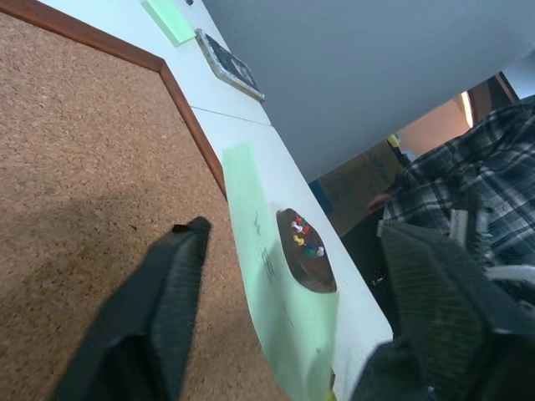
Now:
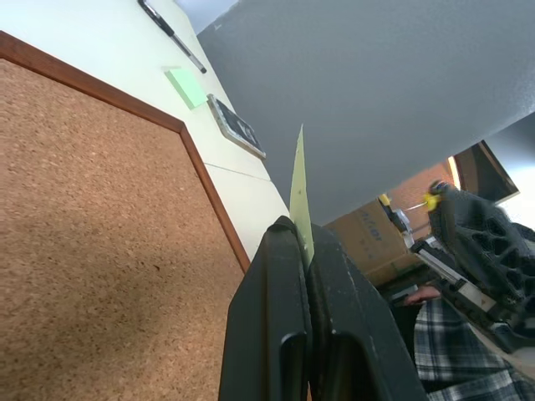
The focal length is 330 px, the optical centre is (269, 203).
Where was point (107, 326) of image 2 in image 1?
[69, 300]
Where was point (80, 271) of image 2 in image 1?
[30, 239]
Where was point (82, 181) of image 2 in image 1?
[28, 131]
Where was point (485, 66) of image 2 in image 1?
out of view
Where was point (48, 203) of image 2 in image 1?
out of view
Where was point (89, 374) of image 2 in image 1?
[46, 359]
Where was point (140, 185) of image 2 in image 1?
[110, 134]
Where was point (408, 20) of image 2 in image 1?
out of view
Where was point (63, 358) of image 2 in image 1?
[9, 345]
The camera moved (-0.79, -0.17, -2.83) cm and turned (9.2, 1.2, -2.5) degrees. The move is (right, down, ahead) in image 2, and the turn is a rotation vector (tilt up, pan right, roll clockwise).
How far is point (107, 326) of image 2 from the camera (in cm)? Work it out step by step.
In image 1: (69, 300)
Lens distortion: small
With the camera's turn undone = (69, 300) rotated by (-9.2, -1.2, 2.5) degrees = (41, 353)
Shift in x = 41 - 107 = -66 px
Pixels from centre = 41 - 269 = -228 px
Depth = (focal length × move right - pixels from centre × move ahead) / shift = (330 × (-0.79) - (-228) × (-2.83)) / (-66) = (-260.7 - 645.24) / (-66) = -905.94 / (-66) = 13.7 cm
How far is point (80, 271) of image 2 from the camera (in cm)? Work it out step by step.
In image 1: (30, 239)
Lens distortion: small
With the camera's turn undone = (30, 239) rotated by (-9.2, -1.2, 2.5) degrees = (10, 284)
Shift in x = 10 - 80 = -70 px
Pixels from centre = 10 - 269 = -259 px
Depth = (focal length × move right - pixels from centre × move ahead) / shift = (330 × (-0.79) - (-259) × (-2.83)) / (-70) = (-260.7 - 732.97) / (-70) = -993.67 / (-70) = 14.2 cm
